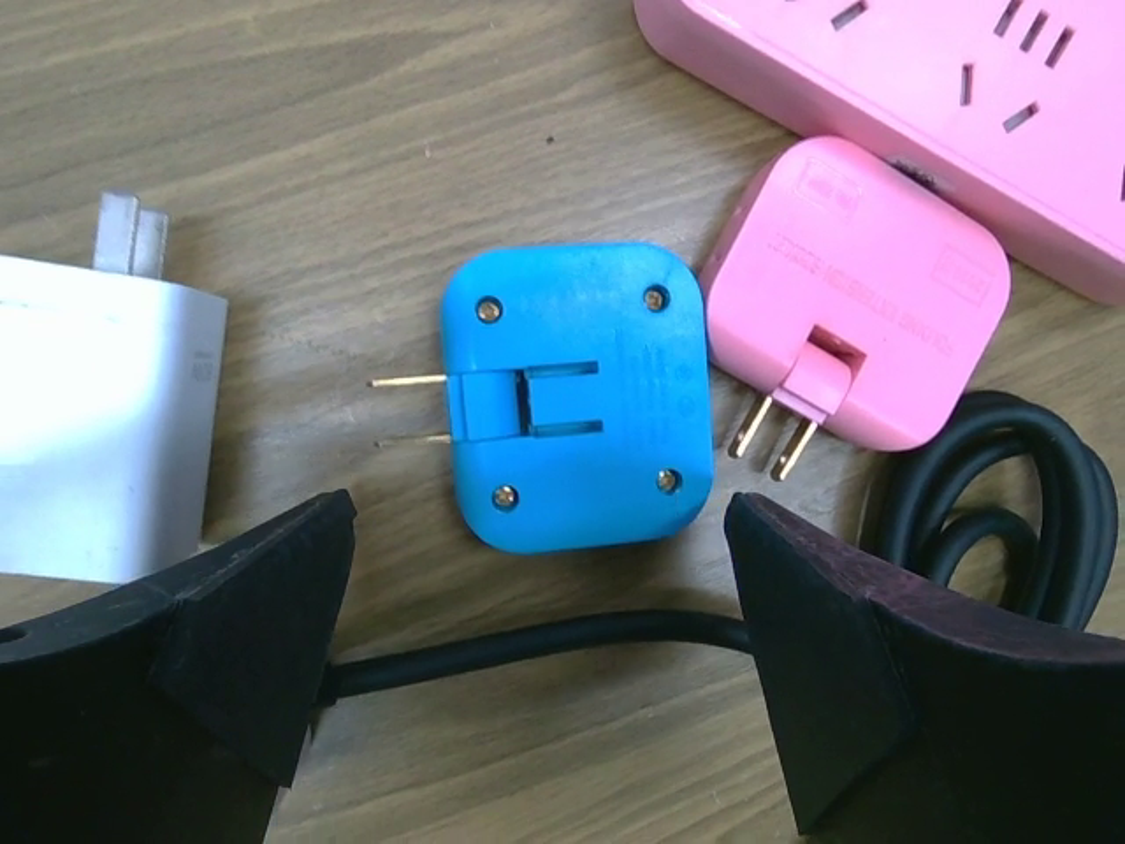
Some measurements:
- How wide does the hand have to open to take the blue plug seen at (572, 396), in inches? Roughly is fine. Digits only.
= 2
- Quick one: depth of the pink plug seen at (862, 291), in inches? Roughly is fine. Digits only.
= 6
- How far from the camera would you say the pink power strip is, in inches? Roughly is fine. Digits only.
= 5
